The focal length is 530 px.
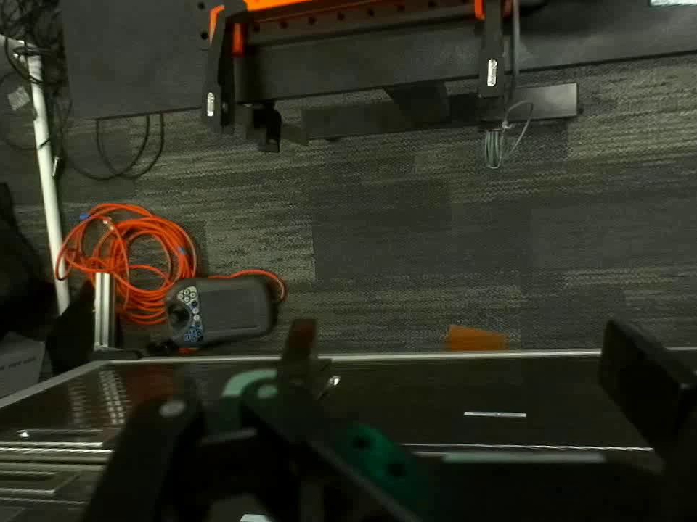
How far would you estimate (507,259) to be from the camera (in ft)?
4.052

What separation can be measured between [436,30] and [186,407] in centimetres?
41.7

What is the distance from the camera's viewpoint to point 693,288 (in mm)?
1138

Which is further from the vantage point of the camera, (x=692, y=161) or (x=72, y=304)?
(x=72, y=304)

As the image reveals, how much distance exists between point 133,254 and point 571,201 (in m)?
1.142

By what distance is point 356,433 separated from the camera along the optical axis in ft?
0.308

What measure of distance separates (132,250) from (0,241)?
383 mm

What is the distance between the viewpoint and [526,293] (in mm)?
1232

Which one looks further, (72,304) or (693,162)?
(72,304)

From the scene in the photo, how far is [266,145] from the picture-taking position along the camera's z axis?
559mm

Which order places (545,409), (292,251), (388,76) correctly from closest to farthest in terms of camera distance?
(388,76) < (545,409) < (292,251)

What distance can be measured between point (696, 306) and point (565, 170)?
406 millimetres

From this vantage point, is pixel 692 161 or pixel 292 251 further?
pixel 292 251

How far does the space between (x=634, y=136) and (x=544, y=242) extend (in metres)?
0.292

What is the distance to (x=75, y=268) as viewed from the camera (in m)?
1.511

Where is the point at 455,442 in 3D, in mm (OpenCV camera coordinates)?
(135, 229, 665)

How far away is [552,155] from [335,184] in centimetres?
51.0

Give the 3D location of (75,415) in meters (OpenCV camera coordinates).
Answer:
(-0.463, 0.263, 0.916)

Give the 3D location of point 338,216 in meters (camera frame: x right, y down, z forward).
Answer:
(-0.024, -0.112, 1.331)

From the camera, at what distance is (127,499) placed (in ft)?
0.276

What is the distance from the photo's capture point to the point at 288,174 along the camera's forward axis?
1.350m

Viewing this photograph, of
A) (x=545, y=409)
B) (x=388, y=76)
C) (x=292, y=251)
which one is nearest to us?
(x=388, y=76)

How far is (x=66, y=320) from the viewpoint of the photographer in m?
1.503
